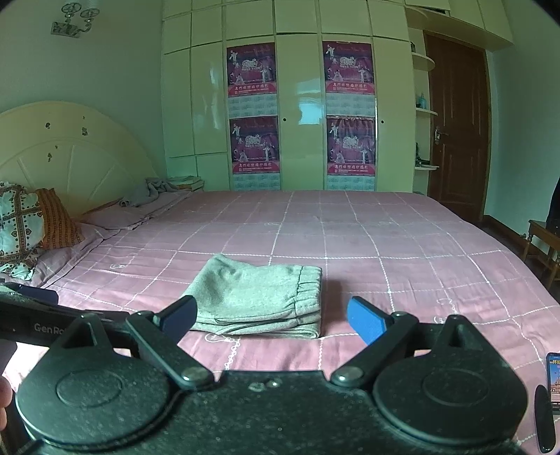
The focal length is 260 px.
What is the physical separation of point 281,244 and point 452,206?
2.398 metres

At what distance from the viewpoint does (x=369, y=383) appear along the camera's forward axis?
0.183ft

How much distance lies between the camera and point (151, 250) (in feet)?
2.578

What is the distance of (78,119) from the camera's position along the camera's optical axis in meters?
0.976

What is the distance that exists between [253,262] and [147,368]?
63.7cm

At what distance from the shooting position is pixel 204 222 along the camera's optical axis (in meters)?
1.021

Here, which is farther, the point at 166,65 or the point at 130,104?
the point at 166,65

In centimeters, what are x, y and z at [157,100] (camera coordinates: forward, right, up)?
(173.2, -94.7, 111.7)

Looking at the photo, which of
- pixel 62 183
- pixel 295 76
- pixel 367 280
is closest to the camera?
pixel 367 280

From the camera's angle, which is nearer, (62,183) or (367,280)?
(367,280)

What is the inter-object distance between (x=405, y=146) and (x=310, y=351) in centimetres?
189.1

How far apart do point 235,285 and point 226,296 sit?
1.62 inches

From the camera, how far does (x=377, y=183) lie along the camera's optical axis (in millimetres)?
1896

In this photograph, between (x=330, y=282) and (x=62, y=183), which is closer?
(x=330, y=282)

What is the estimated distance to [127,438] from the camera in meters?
0.032

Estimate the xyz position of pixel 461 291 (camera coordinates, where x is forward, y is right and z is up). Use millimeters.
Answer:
(477, 432, -122)

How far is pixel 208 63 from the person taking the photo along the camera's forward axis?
1651 millimetres

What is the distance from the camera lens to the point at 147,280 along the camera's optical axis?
630 millimetres

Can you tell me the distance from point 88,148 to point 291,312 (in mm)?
1383

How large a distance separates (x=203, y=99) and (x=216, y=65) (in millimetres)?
302

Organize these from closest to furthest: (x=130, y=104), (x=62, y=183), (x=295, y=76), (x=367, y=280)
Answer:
(x=367, y=280) < (x=62, y=183) < (x=130, y=104) < (x=295, y=76)

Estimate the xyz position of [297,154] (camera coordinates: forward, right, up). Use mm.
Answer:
(1890, 176, 635)

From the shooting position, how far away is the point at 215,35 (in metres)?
1.541
